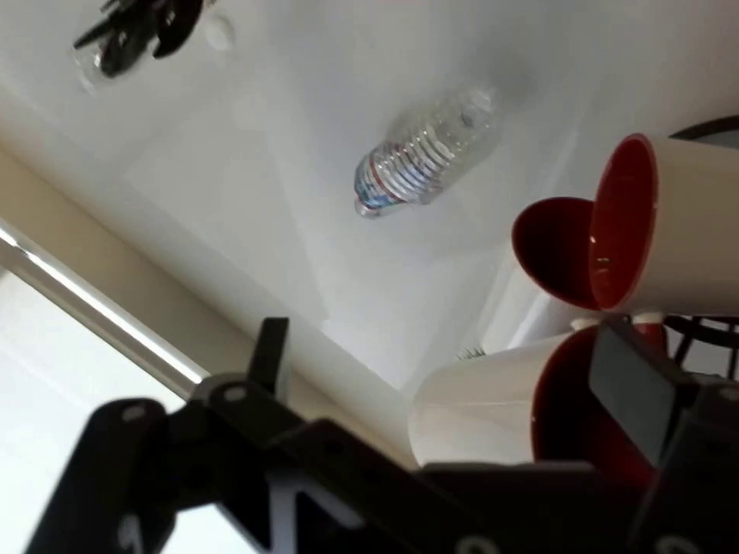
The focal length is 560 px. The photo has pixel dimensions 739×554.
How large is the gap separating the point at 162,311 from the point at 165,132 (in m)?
0.399

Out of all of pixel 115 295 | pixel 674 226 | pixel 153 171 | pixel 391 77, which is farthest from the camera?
pixel 115 295

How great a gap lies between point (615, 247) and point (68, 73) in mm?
732

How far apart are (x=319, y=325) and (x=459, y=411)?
26.47 inches

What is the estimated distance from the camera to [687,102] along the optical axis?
0.394 m

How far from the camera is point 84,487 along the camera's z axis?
0.085m

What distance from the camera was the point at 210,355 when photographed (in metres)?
1.028

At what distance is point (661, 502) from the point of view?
80 millimetres

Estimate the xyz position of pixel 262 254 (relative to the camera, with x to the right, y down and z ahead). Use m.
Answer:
(-0.162, -0.034, 0.844)

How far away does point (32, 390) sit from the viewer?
0.975 meters

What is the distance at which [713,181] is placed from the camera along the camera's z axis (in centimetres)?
25.8

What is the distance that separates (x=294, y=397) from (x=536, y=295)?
779mm

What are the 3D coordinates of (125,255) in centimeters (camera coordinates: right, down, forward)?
(-46.6, -4.2, 105.2)

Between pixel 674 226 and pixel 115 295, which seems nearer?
pixel 674 226

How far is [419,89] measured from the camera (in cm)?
49.0

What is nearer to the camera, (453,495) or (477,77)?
(453,495)

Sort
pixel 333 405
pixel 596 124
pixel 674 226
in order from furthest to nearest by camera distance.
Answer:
1. pixel 333 405
2. pixel 596 124
3. pixel 674 226

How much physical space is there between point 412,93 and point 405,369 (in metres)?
0.506

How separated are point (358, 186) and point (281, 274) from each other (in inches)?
14.57

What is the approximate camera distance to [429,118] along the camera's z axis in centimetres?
45.1

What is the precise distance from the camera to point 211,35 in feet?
1.839

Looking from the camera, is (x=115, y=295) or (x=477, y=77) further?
(x=115, y=295)

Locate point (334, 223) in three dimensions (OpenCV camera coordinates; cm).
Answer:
(-4.4, -6.6, 69.7)
